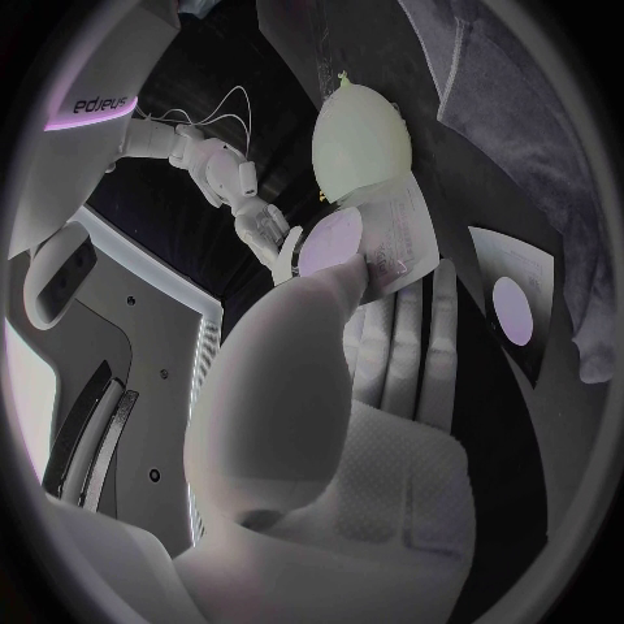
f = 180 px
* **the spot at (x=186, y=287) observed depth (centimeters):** 156.1
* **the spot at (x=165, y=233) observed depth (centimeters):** 120.5
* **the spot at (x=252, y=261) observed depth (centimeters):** 149.3
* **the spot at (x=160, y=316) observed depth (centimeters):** 125.0
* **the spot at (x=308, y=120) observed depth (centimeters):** 86.2
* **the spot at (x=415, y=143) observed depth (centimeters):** 19.5
